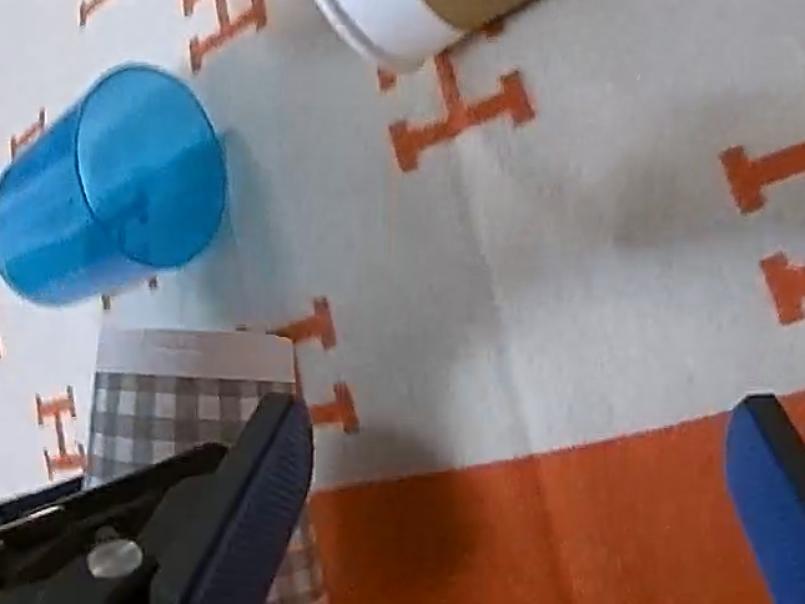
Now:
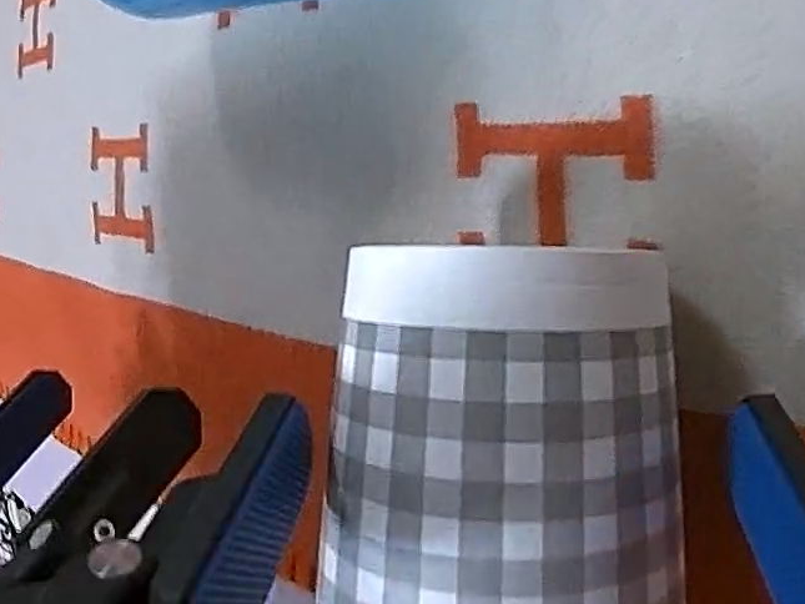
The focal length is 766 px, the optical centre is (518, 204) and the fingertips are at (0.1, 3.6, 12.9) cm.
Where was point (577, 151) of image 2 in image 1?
[297, 340]
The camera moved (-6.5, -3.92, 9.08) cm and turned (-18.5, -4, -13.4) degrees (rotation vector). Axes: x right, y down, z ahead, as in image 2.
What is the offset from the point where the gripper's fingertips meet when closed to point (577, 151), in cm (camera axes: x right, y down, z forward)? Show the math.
In image 1: (297, 340)
Lens distortion: small
With the camera's turn undone = (297, 340) rotated by (18.5, 4, 13.4) degrees = (357, 44)
Shift in x = 357 − 577 = -220 px
Pixels from centre = 357 − 518 = -161 px
Depth = (focal length × move right − pixels from centre × move ahead) / shift = (766 × (-6.5) − (-161) × 9.08) / (-220) = (-4979 − (-1461.88)) / (-220) = -3517.12 / (-220) = 16.0 cm
Right of the camera = (x − centre x) × depth / focal length = (577 − 518) × 16.0 / 766 = 1.2 cm
Down from the camera = (y − centre y) × depth / focal length = (151 − 204) × 16.0 / 766 = -1.1 cm
Offset = (right, down, depth) − fingertips = (1.2, -1.1, 16.0) − (0.1, 3.6, 12.9) = (1.1, -4.7, 3.1) cm
If I closed now, would that point be between the fingertips? no
